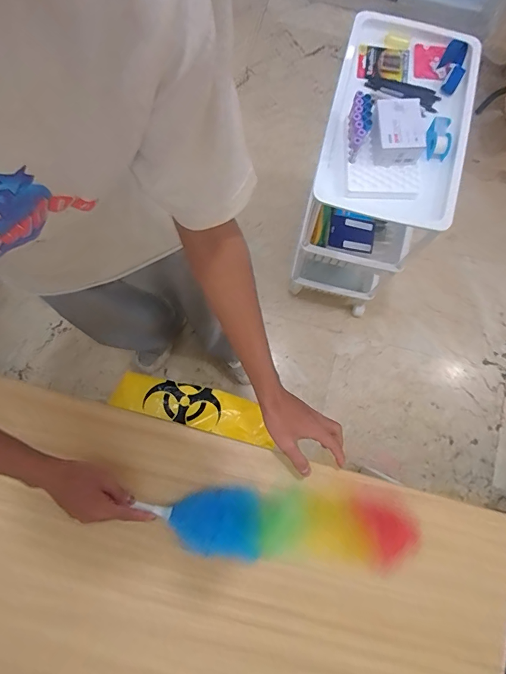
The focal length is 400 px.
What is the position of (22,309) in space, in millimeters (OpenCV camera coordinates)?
(-756, -94, 1357)

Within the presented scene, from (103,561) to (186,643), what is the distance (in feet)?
0.530

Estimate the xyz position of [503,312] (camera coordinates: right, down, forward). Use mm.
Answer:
(871, -87, 1343)

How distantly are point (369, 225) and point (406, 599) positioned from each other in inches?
30.68

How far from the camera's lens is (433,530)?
578 millimetres

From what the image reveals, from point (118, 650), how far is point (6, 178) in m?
0.620

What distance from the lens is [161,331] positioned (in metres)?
1.141

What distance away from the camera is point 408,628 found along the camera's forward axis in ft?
1.846

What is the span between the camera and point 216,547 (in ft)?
1.880

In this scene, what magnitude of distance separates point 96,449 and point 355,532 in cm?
39.3

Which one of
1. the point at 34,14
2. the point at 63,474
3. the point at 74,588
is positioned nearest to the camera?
the point at 34,14

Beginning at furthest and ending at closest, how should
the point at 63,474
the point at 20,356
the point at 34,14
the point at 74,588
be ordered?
the point at 20,356 → the point at 74,588 → the point at 63,474 → the point at 34,14

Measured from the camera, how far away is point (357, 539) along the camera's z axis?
543mm

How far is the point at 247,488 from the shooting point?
59.2 cm

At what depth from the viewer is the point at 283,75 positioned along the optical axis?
61.53 inches

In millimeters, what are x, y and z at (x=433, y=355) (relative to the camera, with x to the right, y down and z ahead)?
(616, 62, 1334)

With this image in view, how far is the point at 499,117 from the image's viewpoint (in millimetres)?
1333

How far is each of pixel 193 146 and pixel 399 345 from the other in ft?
3.951

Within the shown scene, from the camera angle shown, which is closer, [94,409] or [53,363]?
[94,409]

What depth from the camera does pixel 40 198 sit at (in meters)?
0.324

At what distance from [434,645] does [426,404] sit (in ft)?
2.745

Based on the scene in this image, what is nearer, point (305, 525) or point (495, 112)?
point (305, 525)

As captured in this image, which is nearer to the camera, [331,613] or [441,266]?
[331,613]
